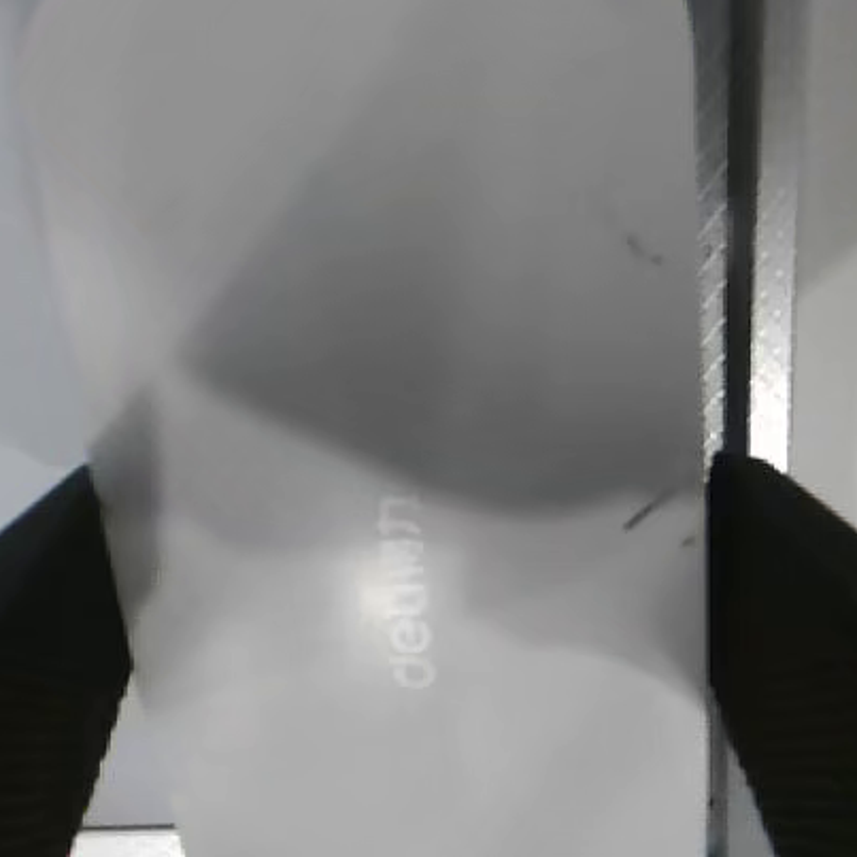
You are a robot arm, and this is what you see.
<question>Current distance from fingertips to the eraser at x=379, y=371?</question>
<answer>29 millimeters</answer>
